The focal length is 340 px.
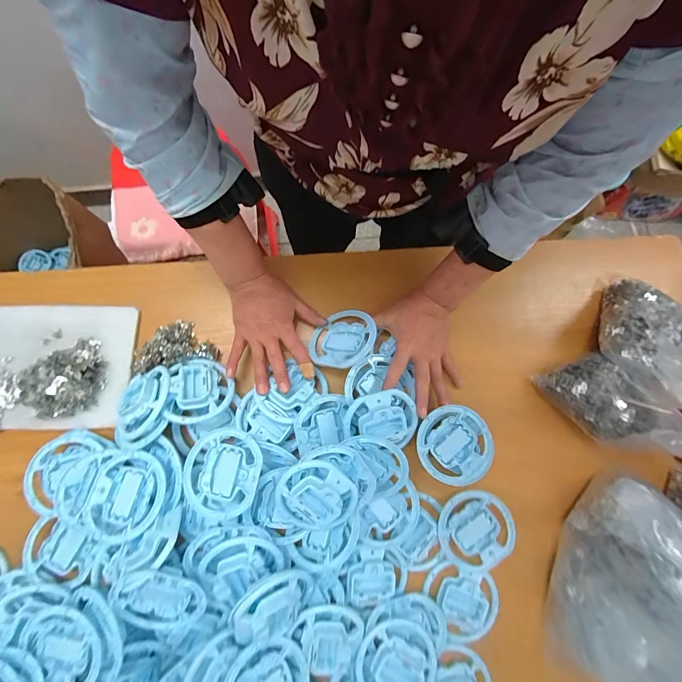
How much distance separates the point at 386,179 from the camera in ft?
1.246

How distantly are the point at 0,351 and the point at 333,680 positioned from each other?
2.227 ft

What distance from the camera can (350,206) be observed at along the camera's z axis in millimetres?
438

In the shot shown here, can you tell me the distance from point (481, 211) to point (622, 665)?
54.5cm

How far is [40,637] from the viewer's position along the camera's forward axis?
0.411 m

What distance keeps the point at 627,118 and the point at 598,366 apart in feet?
1.139

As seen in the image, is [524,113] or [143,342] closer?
[524,113]

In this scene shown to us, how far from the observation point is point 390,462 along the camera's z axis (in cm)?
46.5

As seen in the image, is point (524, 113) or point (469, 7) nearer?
point (469, 7)

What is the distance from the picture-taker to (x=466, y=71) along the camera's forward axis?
193 mm

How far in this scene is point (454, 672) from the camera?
17.90 inches

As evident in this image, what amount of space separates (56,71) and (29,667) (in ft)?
3.632

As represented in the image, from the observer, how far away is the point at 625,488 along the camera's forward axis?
0.462 metres

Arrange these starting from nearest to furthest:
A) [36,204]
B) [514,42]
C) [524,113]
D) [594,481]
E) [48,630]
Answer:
[514,42]
[524,113]
[48,630]
[594,481]
[36,204]

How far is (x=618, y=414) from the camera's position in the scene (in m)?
0.477

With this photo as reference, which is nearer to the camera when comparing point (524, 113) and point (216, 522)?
point (524, 113)

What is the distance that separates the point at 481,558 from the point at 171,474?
0.443 meters

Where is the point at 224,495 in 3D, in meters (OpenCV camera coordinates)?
(-0.145, 0.193, 0.422)

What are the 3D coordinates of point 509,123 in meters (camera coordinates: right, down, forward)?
(0.127, -0.164, 0.255)

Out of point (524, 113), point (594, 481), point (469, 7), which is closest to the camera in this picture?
point (469, 7)

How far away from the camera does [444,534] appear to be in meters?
0.475

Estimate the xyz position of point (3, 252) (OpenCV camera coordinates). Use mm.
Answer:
(-1150, -303, 1151)

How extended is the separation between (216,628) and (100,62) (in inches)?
23.58
